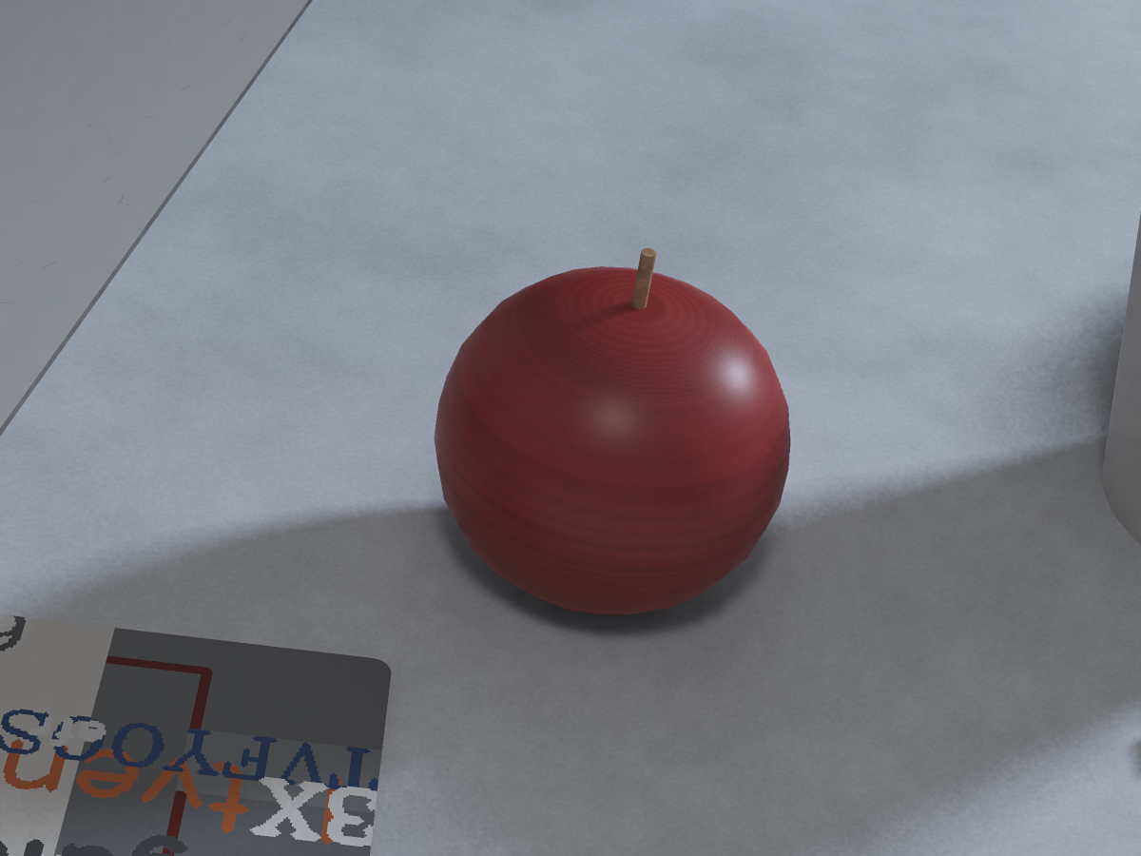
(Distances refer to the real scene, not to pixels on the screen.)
Estimate the distance that separates pixel (666, 411) and pixel (481, 24). -> about 0.232 m
Depth-wise, which is further back, pixel (384, 499) or pixel (481, 24)? -> pixel (481, 24)
Work out how far pixel (666, 411) is from the camera's viewpoint. -> about 0.359 m
Find the depth of pixel (168, 842). -> about 0.337 m
depth from camera for pixel (549, 593) -> about 0.375 m
What's the distance from my viewpoint to pixel (1126, 626)? -> about 0.411 m
What's the 3D distance pixel (1126, 626) to pixel (384, 499)? -> about 0.136 m
